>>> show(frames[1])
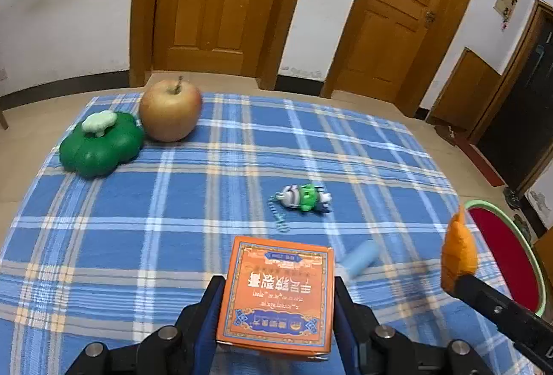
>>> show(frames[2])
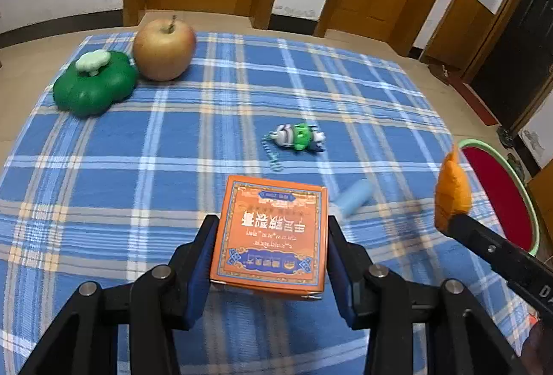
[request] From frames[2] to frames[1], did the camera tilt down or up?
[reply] up
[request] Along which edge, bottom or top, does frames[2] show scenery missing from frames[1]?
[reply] bottom
